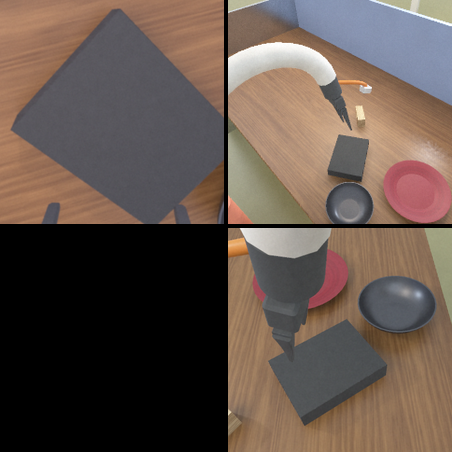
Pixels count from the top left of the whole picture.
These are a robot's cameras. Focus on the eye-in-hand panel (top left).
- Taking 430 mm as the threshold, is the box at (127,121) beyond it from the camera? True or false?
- false
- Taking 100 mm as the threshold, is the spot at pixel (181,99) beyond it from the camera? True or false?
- true
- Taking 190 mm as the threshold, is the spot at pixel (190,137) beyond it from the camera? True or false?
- true
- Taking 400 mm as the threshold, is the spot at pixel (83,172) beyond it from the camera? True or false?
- false
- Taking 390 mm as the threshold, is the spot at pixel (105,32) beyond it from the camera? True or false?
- false
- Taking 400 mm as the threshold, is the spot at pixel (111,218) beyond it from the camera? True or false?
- false
